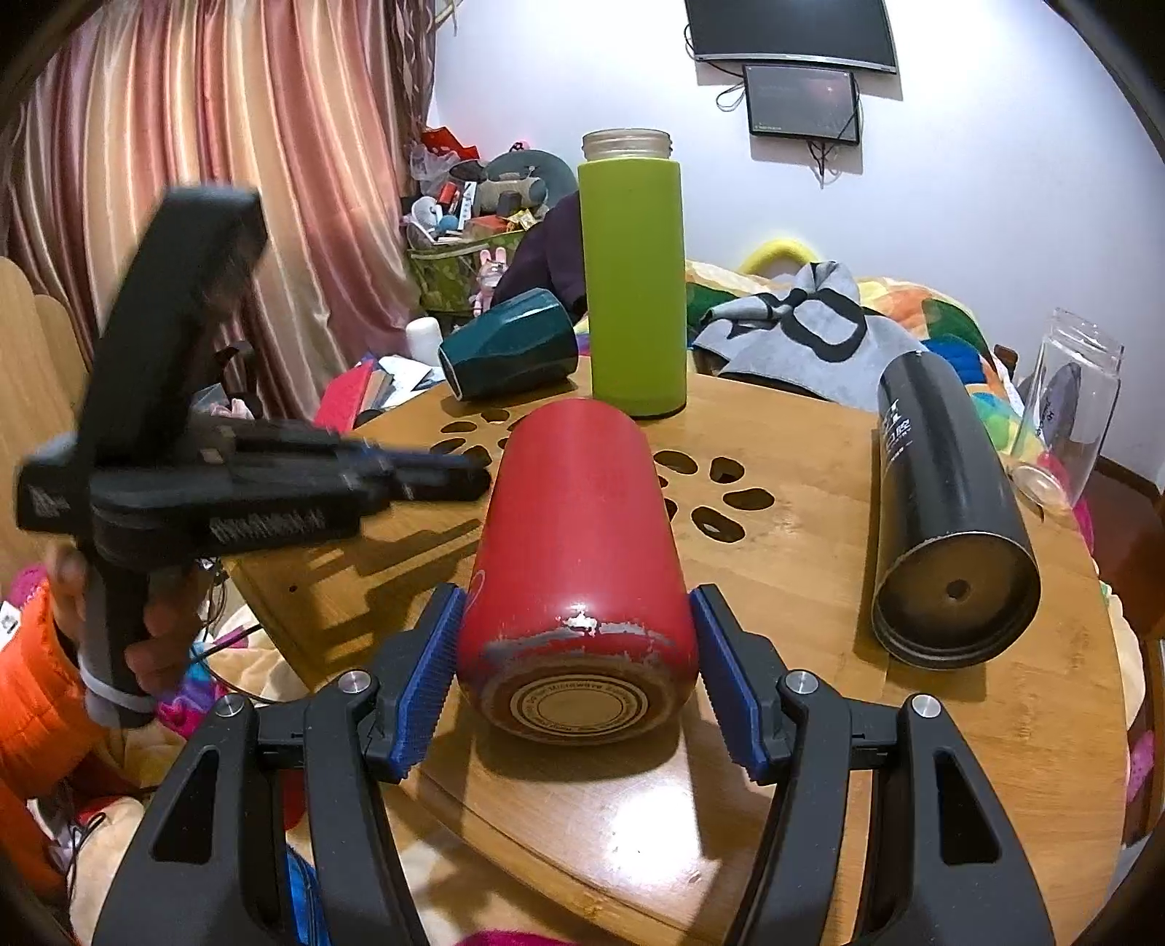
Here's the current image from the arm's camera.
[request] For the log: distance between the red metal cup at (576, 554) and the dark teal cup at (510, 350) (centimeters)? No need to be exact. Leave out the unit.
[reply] 23
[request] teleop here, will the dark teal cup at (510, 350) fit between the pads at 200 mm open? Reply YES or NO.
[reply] YES
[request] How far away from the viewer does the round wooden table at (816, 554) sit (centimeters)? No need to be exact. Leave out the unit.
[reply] 17
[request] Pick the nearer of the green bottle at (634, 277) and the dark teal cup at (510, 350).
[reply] green bottle
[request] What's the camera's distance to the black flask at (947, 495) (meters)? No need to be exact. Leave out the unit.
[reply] 0.11
